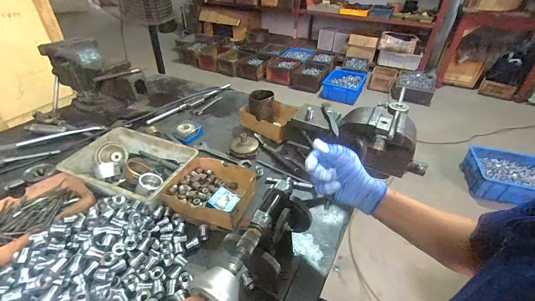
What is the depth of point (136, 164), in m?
0.57
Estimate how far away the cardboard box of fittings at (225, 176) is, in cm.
58.4
